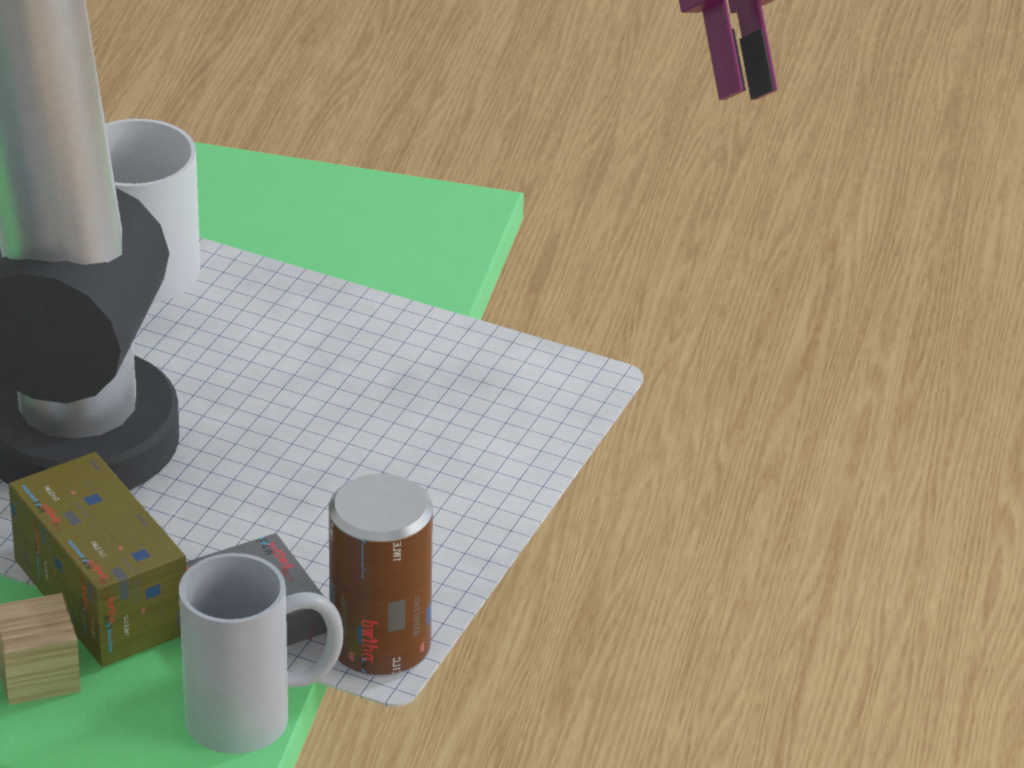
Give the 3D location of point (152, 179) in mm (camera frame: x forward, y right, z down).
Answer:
(2579, -269, -153)

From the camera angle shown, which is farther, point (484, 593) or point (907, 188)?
point (907, 188)

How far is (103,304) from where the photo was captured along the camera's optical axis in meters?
2.269

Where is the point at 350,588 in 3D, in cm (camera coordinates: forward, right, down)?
(218.5, -10.2, 13.0)

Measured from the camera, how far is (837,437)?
3731 millimetres

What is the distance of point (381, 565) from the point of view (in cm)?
216.6

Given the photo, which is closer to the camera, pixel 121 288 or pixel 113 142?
pixel 121 288

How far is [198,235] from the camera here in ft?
8.400

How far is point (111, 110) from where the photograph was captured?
4.208 meters

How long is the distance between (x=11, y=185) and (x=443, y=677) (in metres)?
1.269

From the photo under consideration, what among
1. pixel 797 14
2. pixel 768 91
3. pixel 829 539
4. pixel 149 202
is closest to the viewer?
pixel 768 91

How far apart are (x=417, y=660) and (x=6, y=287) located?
0.366 metres

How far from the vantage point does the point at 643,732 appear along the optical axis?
3.355m

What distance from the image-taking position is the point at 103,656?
2223mm

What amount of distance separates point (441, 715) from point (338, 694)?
105mm

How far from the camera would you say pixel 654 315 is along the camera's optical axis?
12.795ft

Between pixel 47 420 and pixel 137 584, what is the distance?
0.198 metres
